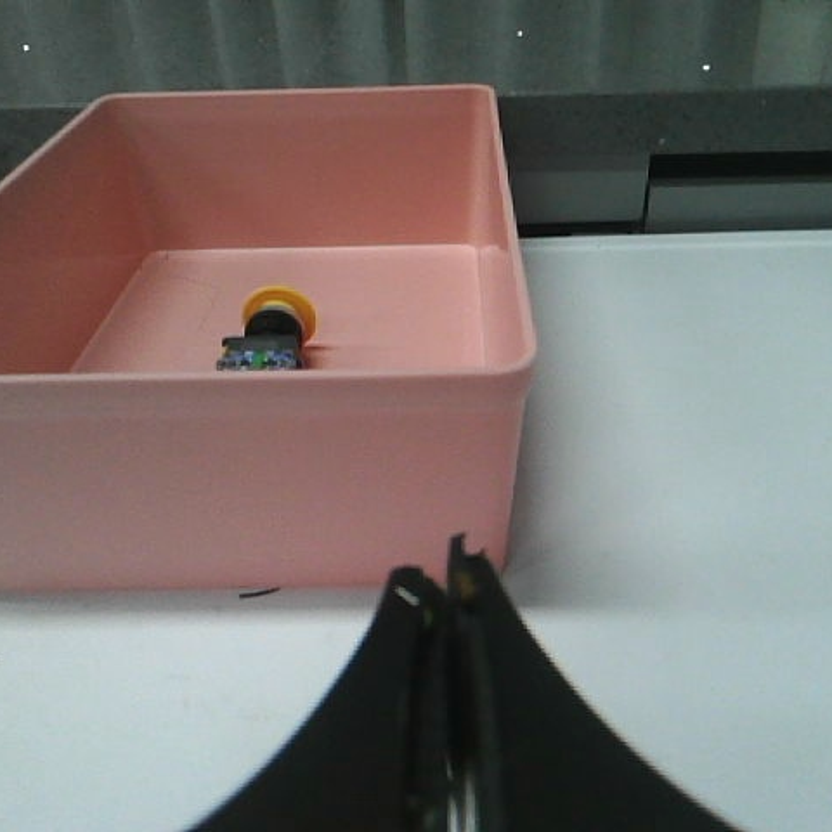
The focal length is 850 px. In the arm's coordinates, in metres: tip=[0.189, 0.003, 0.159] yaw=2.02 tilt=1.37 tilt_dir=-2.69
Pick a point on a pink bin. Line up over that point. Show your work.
Pink bin: at (210, 460)
Going straight down, the gripper lands: below the image
Error right in the image ≈ -0.079 m
Error up in the image ≈ 0.147 m
Image right, in the arm's axes = (cos(yaw), sin(yaw)) = (cos(2.02), sin(2.02)) = (-0.434, 0.901)
Image up, in the arm's axes = (-sin(yaw), cos(yaw)) = (-0.901, -0.434)
Move = error right * image right + error up * image up = -0.079 * (-0.434, 0.901) + 0.147 * (-0.901, -0.434) = (-0.098, -0.135) m
Target = tip + move = (0.189, 0.003) + (-0.098, -0.135) = (0.091, -0.132) m
Distance to move = sqrt((-0.098)^2 + (-0.135)^2) = 0.167 m
Already lined up (within 0.02 m)? 0.167 >= 0.02, so no
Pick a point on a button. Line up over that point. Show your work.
Button: at (269, 333)
Going straight down, the gripper lands: below the image
Error right in the image ≈ -0.087 m
Error up in the image ≈ 0.294 m
Image right, in the arm's axes = (cos(yaw), sin(yaw)) = (cos(2.02), sin(2.02)) = (-0.434, 0.901)
Image up, in the arm's axes = (-sin(yaw), cos(yaw)) = (-0.901, -0.434)
Move = error right * image right + error up * image up = -0.087 * (-0.434, 0.901) + 0.294 * (-0.901, -0.434) = (-0.227, -0.206) m
Target = tip + move = (0.189, 0.003) + (-0.227, -0.206) = (-0.038, -0.203) m
Distance to move = sqrt((-0.227)^2 + (-0.206)^2) = 0.307 m
Already lined up (within 0.02 m)? 0.307 >= 0.02, so no
